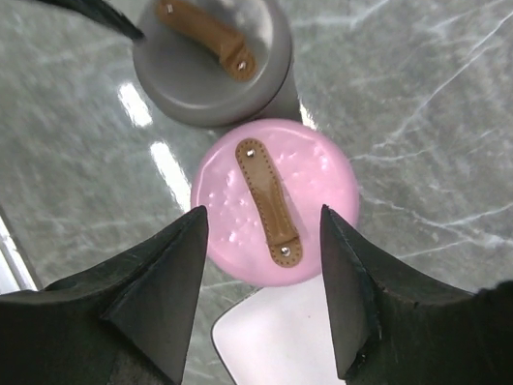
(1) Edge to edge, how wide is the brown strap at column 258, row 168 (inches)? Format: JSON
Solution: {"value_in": 0.7}
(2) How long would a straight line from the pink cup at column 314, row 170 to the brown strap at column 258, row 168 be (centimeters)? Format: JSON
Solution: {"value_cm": 3.4}
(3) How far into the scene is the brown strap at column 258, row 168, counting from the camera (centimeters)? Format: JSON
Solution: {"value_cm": 23.4}
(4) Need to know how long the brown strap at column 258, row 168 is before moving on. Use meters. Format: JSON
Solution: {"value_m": 0.082}
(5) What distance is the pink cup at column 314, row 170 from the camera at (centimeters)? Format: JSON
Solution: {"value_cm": 23.5}
